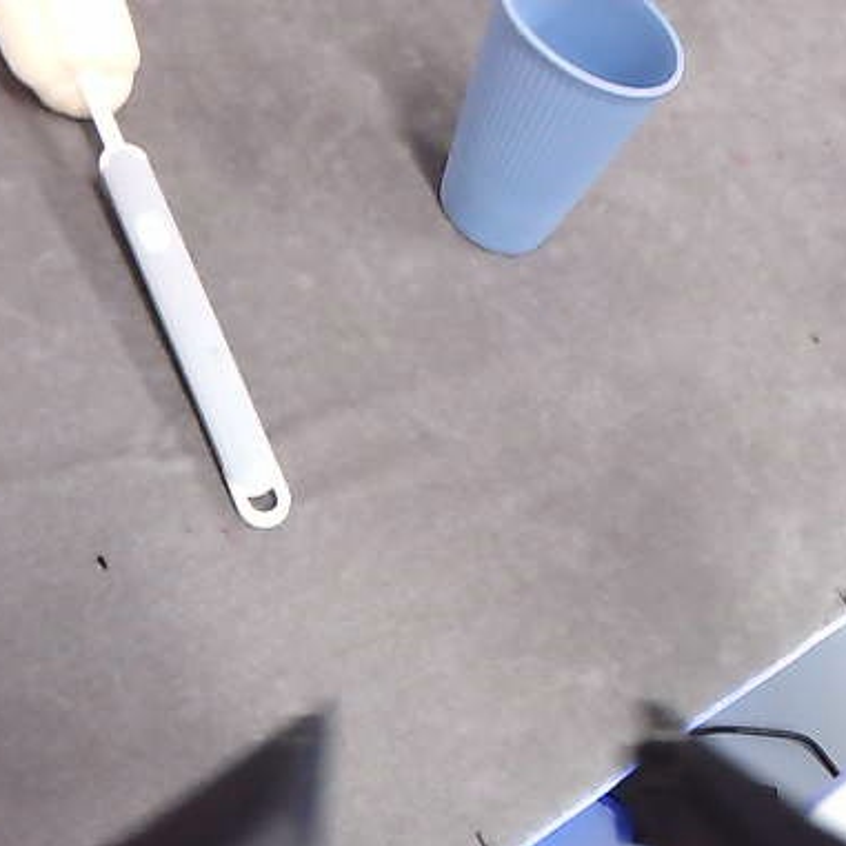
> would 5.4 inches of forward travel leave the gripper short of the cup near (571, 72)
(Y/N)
Y
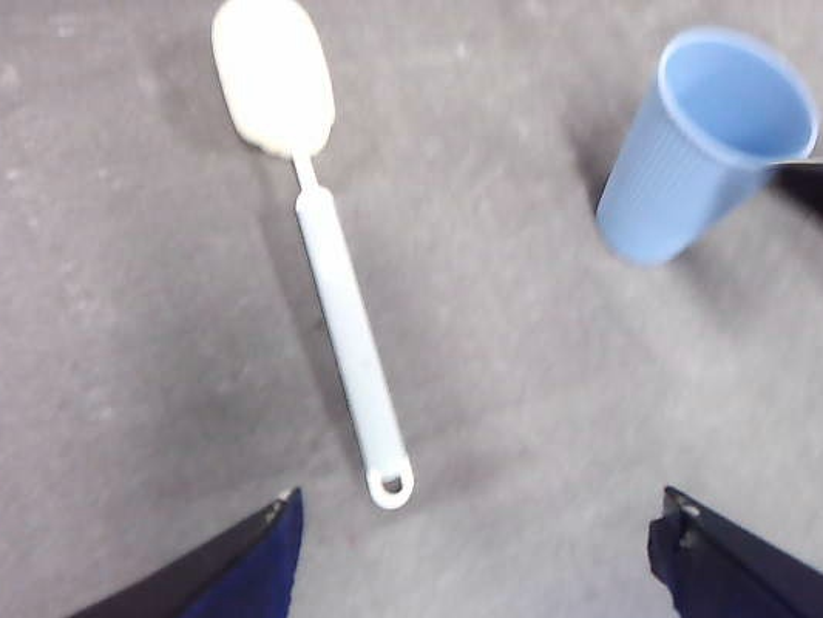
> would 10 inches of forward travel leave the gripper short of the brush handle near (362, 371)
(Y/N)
N
